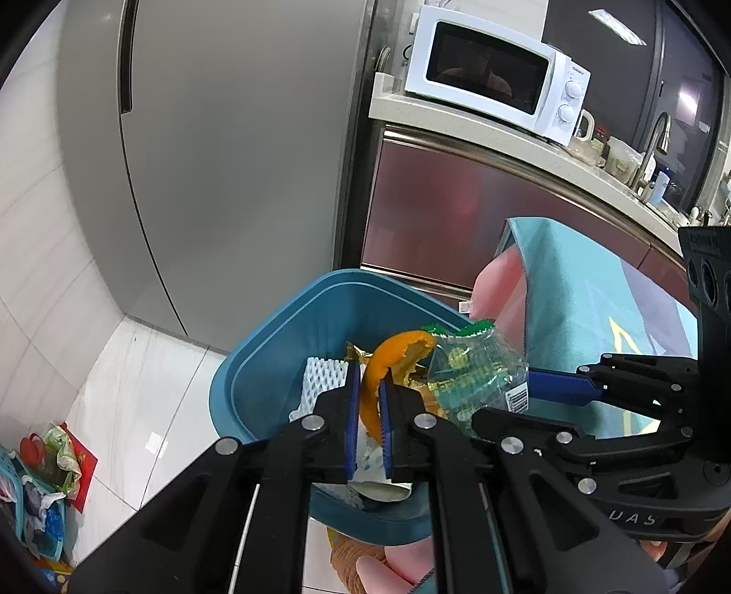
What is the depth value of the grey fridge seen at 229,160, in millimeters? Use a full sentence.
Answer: The grey fridge seen at 229,160 has a depth from the camera of 412 mm.
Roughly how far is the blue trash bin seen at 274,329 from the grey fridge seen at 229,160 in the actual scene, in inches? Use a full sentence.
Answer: The vector from the blue trash bin seen at 274,329 to the grey fridge seen at 229,160 has a length of 14.5 in.
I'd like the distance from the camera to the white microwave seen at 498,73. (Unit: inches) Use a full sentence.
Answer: The range from the camera to the white microwave seen at 498,73 is 17.7 in.
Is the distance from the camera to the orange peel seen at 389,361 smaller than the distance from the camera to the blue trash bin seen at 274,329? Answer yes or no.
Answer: yes
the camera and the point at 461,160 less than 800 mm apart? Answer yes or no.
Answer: yes
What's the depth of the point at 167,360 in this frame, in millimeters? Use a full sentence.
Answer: Seen from the camera, the point at 167,360 lies at a depth of 848 mm.
